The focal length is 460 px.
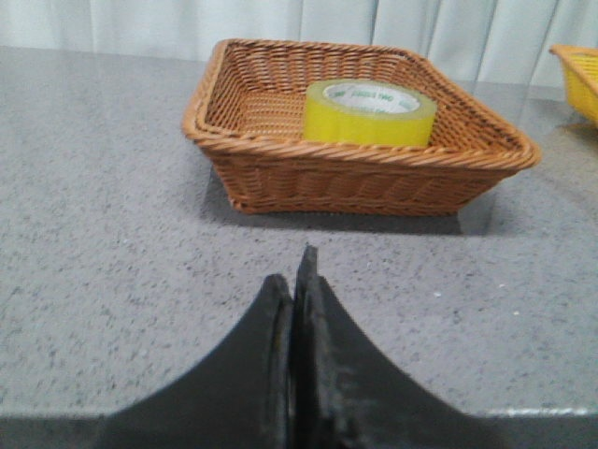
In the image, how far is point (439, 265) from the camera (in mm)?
296

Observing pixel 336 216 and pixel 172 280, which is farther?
pixel 336 216

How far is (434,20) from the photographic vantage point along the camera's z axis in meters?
0.73

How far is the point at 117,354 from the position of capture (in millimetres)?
212

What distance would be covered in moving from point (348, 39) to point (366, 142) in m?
0.43

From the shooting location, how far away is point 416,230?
0.33 metres

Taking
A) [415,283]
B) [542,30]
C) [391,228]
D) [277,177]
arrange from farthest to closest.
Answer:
1. [542,30]
2. [391,228]
3. [277,177]
4. [415,283]

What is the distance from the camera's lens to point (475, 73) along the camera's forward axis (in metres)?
0.78

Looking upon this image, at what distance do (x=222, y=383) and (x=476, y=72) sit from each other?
0.82 m

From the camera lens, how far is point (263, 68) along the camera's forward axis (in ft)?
1.86

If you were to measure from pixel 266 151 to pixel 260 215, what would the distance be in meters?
0.07

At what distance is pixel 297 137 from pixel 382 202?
0.14 m

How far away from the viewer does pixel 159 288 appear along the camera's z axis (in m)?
0.25

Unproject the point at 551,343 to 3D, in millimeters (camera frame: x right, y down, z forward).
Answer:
(132, 73, 242)

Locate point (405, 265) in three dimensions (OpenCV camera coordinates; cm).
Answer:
(6.7, 3.9, 29.3)

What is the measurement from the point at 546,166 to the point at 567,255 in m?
0.17

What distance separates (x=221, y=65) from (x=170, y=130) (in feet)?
0.27

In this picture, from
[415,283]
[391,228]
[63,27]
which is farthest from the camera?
[63,27]

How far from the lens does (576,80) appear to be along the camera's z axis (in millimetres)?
550

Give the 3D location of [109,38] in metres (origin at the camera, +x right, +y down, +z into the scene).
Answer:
(-0.292, -0.253, 0.710)

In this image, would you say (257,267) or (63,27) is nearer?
(257,267)

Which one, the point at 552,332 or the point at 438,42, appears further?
the point at 438,42

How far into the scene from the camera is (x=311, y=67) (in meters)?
0.57
